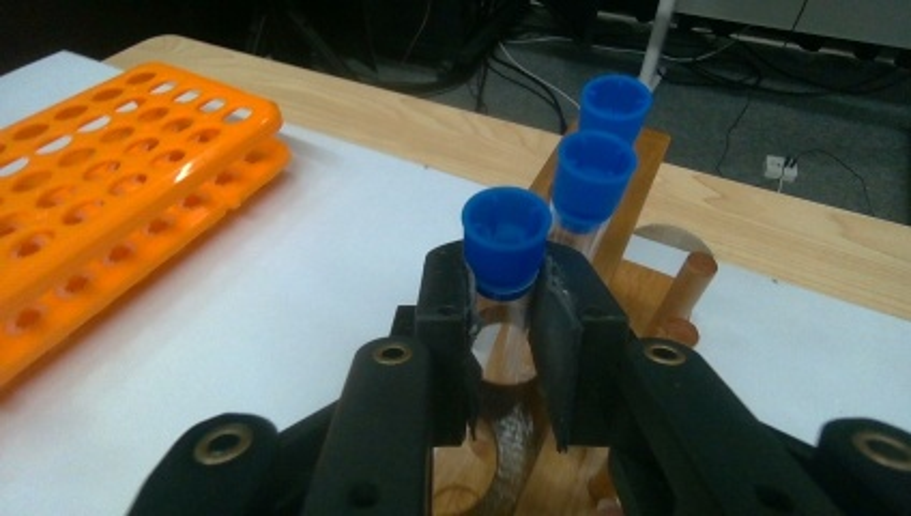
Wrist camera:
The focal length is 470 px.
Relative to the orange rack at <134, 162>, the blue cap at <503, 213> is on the right in the image.
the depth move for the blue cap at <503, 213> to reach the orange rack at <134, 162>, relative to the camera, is farther
